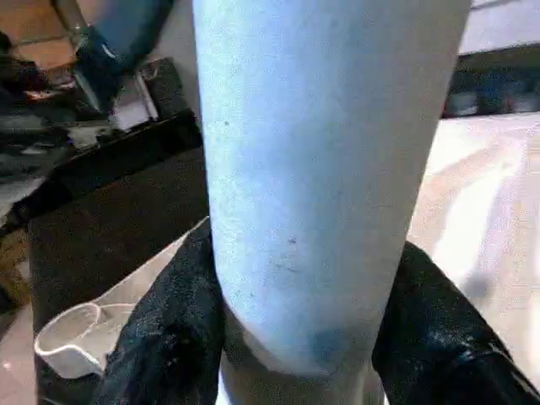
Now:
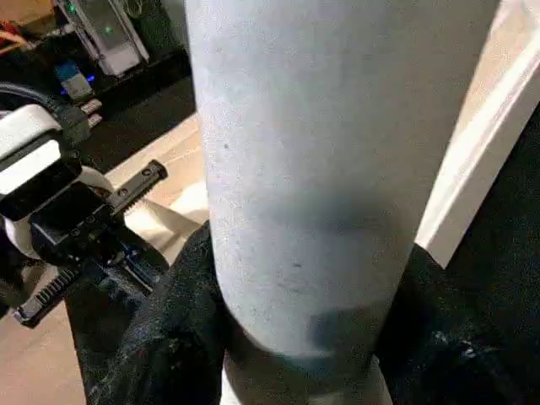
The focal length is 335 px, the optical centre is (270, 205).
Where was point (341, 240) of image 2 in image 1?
moved
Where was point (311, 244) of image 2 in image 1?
moved
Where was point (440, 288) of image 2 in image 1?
on the gripper
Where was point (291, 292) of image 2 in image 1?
moved
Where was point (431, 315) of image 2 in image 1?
on the gripper
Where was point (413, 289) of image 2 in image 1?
on the gripper
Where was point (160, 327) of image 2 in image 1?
on the gripper
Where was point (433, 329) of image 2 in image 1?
on the gripper
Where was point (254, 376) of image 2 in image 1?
on the gripper
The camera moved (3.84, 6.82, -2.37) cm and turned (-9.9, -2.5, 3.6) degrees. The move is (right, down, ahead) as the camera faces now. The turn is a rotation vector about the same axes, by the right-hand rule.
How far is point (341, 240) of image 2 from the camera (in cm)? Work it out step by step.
Match in image 1: it moved, so can't triangulate
Estimated depth ≈ 5.5 cm
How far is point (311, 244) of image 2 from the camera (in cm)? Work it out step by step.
Match in image 1: it moved, so can't triangulate
Estimated depth ≈ 5.5 cm
